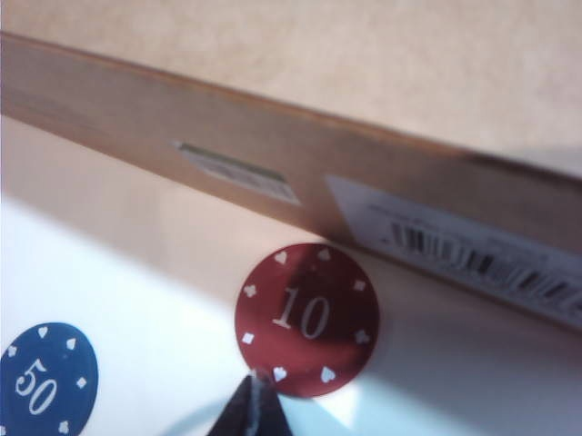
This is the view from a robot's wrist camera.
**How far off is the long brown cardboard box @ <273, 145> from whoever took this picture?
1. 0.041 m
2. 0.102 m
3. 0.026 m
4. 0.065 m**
4. 0.065 m

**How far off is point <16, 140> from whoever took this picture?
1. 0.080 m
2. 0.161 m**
2. 0.161 m

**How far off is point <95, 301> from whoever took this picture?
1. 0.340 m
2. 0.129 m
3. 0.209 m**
2. 0.129 m

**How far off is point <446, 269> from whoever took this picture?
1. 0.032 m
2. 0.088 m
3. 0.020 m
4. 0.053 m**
2. 0.088 m

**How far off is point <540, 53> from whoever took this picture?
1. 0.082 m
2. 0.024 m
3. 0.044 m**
3. 0.044 m

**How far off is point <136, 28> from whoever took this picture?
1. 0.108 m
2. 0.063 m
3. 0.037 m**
2. 0.063 m

